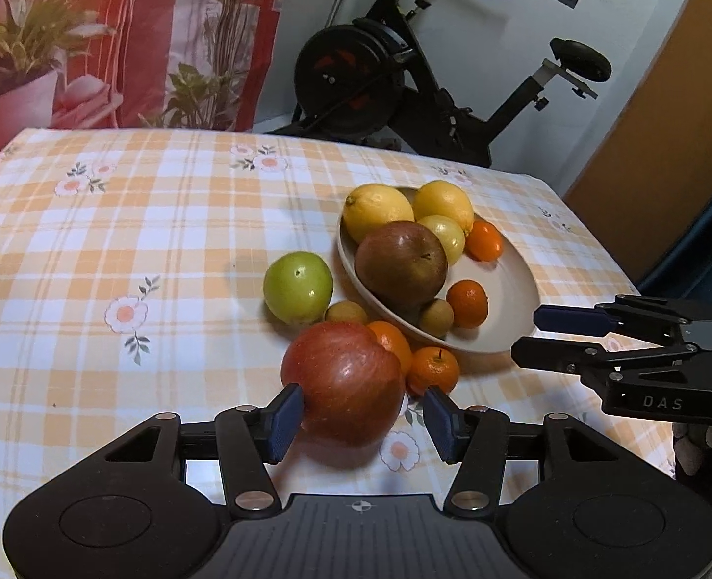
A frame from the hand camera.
**Question:** Less than 50 centimetres from the camera: is that where the green apple seen at (x=297, y=288) is? (yes/no)
**Answer:** Yes.

**Question:** What is the depth value of the red apple seen at (x=343, y=383)? Tell me briefly.
**Answer:** 15.0 centimetres or so.

**Question:** how much deeper in the frame is the table seen at (x=125, y=229) than pixel (x=62, y=277)
Tell me briefly.
**Answer:** About 4.7 centimetres.

**Question:** Of pixel (x=79, y=305) and pixel (x=338, y=232), which lies nearer to the camera? Answer in a sentence.
**Answer:** Pixel (x=79, y=305) is nearer.

**Question:** distance between the red apple seen at (x=343, y=383) and pixel (x=479, y=109)? Answer in a sentence.
**Answer:** It's about 145.1 centimetres.

